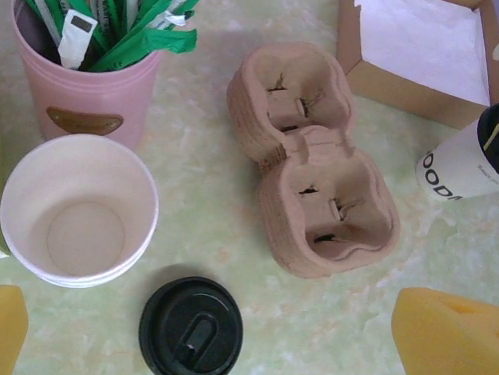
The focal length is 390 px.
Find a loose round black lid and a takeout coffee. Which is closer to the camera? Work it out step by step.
Loose round black lid: at (190, 331), depth ≈ 31.7 cm
Takeout coffee: at (469, 160), depth ≈ 39.7 cm
Compare the depths: 31.7 < 39.7
Closer to the camera: loose round black lid
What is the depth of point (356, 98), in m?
0.50
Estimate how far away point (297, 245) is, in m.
0.31
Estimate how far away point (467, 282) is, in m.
0.44
